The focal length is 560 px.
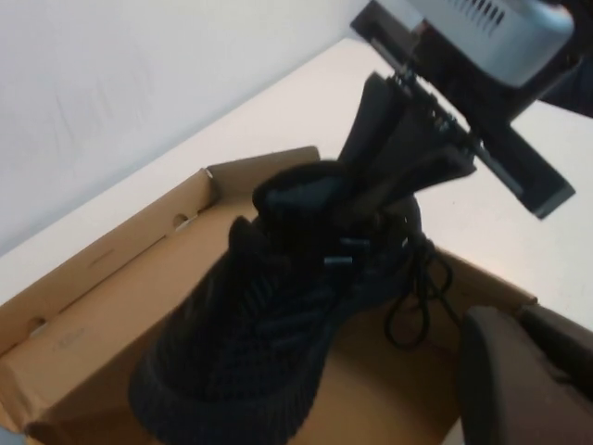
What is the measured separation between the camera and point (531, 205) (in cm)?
23.5

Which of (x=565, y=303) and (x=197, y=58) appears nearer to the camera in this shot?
(x=565, y=303)

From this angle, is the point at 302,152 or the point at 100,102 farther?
the point at 100,102

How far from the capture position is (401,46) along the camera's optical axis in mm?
280

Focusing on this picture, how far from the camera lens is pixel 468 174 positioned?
0.839 feet

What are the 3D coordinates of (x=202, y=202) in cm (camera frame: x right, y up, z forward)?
(-10.9, 3.9, 67.7)

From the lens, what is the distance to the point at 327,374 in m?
0.523

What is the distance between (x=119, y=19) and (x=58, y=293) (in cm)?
31.3

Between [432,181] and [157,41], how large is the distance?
0.538 m

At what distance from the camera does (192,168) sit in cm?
77.0

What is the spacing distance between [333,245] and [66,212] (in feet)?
1.784

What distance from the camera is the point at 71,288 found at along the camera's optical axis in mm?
589

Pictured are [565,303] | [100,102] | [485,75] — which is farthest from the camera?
[100,102]

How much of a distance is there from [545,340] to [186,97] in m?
0.753

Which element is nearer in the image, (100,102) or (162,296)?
(162,296)

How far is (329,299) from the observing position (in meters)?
0.284

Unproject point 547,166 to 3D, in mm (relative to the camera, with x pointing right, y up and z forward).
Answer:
(103, 28, 229)

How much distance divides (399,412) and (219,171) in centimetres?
34.0

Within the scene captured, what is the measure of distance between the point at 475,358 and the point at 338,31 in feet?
3.246

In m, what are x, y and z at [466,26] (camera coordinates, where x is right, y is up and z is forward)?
(0.055, 0.066, 0.179)

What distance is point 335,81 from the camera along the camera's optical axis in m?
0.905

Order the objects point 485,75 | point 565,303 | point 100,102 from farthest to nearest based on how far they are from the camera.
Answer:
point 100,102, point 565,303, point 485,75

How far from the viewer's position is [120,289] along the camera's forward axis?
1.803 ft
